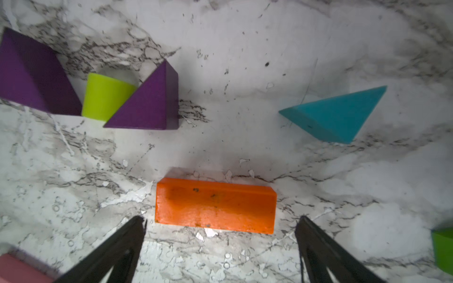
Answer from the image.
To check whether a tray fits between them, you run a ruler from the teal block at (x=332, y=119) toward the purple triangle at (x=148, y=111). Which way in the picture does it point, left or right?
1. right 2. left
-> 2
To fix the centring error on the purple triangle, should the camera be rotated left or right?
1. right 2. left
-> 2
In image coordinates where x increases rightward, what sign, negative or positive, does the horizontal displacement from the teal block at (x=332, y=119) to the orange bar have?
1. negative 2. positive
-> 1
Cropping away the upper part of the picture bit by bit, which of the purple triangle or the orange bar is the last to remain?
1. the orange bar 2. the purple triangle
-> 1
